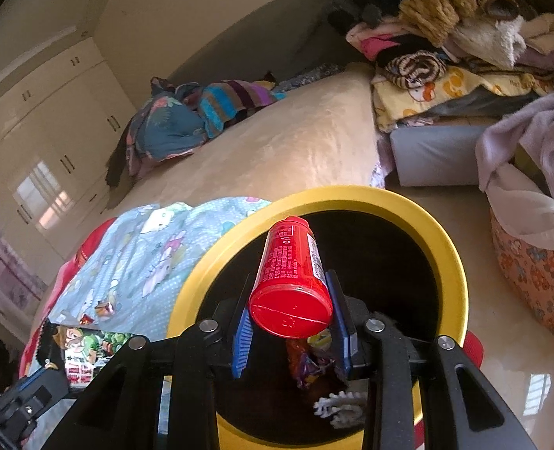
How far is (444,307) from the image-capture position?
11.7cm

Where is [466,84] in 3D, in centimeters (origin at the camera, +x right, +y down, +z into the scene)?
(56.5, -42.9, 45.8)

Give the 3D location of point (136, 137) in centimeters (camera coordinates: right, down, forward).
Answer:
(-88.1, -54.2, 123.7)

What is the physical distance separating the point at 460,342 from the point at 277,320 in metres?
0.10

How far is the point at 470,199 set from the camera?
64.2 centimetres

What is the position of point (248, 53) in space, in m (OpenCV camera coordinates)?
(-0.207, -1.157, 1.318)

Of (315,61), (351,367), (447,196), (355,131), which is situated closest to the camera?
(351,367)

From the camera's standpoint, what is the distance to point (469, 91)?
462 millimetres

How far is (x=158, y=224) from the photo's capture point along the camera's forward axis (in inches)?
18.03

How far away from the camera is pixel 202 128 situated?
1087 millimetres

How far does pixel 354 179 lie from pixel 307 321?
553mm

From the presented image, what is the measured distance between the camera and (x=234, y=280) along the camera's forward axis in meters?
0.28

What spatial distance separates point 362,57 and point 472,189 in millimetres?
890

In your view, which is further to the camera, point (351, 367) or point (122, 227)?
point (122, 227)

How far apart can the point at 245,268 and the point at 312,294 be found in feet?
0.68

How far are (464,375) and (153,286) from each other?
381 mm

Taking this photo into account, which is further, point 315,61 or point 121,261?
point 315,61

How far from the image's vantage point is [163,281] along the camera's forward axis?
304 mm

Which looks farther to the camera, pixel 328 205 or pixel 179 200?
pixel 179 200

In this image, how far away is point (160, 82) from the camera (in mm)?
1625

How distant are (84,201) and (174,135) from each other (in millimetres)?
2148

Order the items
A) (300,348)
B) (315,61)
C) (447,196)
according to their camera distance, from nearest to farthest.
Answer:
(300,348), (447,196), (315,61)

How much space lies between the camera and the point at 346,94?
26.57 inches
